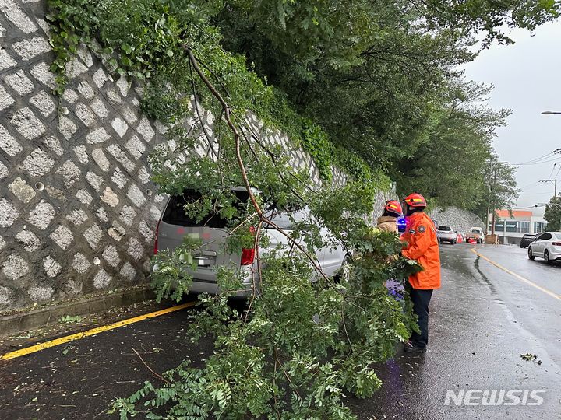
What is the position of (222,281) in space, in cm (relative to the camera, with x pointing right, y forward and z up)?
(-46, 319, -57)

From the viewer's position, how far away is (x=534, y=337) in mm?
5523

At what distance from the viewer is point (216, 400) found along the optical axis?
2.44 m

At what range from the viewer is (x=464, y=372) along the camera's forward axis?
13.6 ft

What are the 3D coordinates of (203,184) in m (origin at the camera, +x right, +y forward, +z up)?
(-0.87, 4.55, 0.29)

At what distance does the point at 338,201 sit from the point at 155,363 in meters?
2.36

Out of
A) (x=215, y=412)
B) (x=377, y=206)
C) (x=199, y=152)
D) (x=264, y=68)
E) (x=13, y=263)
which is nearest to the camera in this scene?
(x=215, y=412)

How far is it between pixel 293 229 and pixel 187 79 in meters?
3.80

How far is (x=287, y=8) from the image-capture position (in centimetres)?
368

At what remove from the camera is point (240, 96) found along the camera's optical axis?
18.5 feet

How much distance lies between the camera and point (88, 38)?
5.71m

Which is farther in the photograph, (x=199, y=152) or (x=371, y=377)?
(x=199, y=152)

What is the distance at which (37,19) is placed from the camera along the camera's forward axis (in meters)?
5.12

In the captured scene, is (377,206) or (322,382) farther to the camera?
(377,206)

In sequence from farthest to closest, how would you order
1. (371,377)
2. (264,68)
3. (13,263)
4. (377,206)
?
(377,206)
(264,68)
(13,263)
(371,377)

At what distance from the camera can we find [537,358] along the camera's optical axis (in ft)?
15.3

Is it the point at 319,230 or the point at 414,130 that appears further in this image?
the point at 414,130

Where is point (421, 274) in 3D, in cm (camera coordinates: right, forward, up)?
(162, 459, -74)

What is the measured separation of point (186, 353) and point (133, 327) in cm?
110

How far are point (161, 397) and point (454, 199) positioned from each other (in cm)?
3806

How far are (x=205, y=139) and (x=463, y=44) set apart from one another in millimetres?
11580

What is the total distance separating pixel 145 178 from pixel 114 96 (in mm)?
1389

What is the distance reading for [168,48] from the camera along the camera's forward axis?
6.60 metres
